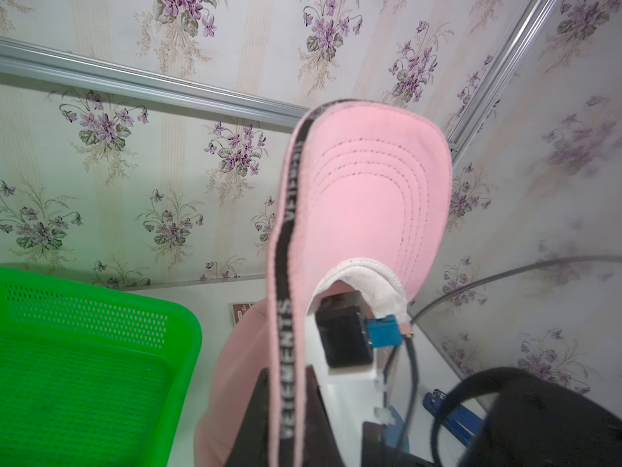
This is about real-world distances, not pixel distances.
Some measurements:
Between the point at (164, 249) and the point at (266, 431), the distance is 0.56 metres.
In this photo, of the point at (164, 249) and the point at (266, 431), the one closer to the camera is the point at (266, 431).
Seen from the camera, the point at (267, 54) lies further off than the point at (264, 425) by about 0.36 metres.
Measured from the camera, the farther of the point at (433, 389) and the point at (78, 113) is the point at (433, 389).
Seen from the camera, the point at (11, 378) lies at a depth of 0.34 metres.
